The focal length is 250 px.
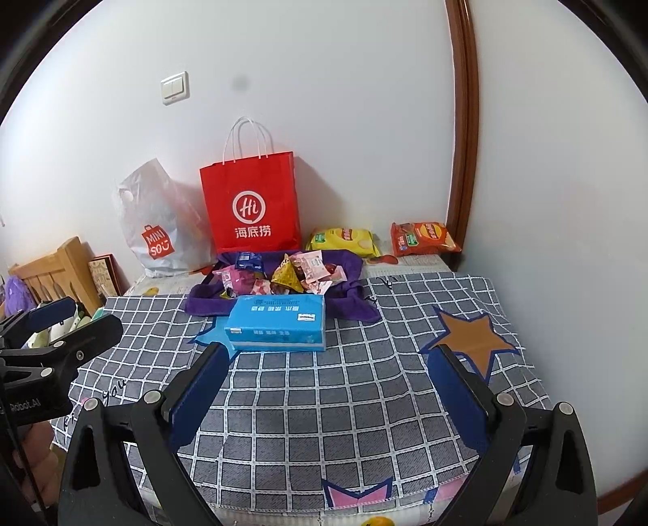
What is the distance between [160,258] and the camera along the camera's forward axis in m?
0.574

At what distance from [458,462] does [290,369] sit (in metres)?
0.276

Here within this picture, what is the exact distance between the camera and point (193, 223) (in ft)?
1.924

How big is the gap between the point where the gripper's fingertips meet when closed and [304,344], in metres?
0.261

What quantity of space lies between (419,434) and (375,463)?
6.6 centimetres

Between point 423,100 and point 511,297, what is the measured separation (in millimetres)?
557

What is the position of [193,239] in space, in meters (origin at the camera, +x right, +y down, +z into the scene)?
(-0.360, -0.097, 0.590)

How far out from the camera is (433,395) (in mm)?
296

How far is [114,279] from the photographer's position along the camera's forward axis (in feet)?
2.432

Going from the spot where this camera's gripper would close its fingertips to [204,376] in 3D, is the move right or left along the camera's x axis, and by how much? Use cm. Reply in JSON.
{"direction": "left", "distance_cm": 5.0}

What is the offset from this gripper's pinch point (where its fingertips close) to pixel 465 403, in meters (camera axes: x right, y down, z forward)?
(0.048, 0.010, -0.057)

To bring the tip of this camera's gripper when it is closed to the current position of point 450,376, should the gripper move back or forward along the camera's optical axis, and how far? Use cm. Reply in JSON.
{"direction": "back", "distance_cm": 4.2}

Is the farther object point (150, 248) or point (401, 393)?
point (150, 248)

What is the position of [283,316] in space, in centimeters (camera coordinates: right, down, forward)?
(-7.1, 6.2, 37.9)

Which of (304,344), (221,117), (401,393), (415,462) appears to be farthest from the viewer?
(221,117)

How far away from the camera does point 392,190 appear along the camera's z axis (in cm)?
67.2

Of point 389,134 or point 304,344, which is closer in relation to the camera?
point 304,344

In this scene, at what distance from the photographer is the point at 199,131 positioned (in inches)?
21.14

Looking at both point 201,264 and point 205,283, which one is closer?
point 205,283

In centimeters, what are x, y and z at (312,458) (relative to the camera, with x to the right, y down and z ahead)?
(-2.0, 21.9, 24.1)

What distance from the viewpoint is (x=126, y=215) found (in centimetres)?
48.2

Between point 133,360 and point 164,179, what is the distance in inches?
17.08

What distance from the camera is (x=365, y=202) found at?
2.266ft

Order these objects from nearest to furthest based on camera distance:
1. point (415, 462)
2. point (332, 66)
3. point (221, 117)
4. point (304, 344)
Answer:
point (415, 462) < point (304, 344) < point (332, 66) < point (221, 117)

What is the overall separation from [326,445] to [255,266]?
1.158 feet

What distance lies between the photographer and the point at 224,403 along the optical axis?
29.3 centimetres

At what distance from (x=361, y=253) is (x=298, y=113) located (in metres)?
0.403
